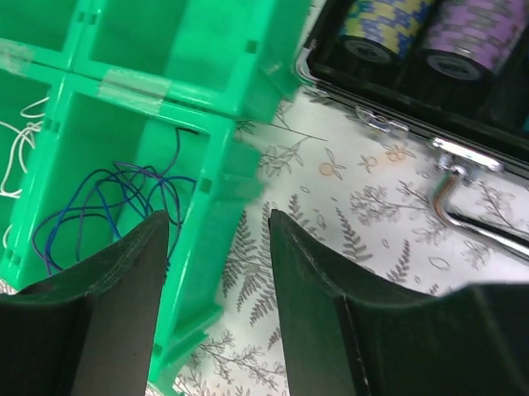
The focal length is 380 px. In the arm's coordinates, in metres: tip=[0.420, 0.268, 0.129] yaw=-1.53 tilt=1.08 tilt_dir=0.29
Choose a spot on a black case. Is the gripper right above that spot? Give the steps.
Black case: at (469, 122)
Going straight down, the gripper lands at: (292, 221)
Offset right in the image ≈ 0.098 m
Offset up in the image ≈ 0.045 m
Image right, in the arm's axes = (cos(yaw), sin(yaw)) = (cos(-1.53), sin(-1.53)) = (0.041, -0.999)
Image up, in the arm's axes = (-sin(yaw), cos(yaw)) = (0.999, 0.041)
Move = offset right × image right + offset up × image up = 0.098 × (0.041, -0.999) + 0.045 × (0.999, 0.041) = (0.049, -0.096) m
Target = tip + move = (0.420, 0.268) + (0.049, -0.096) = (0.469, 0.172) m
Distance to move = √(0.049² + (-0.096)²) = 0.108 m
Lined up (within 0.02 m)? 0.108 ≥ 0.02, so no
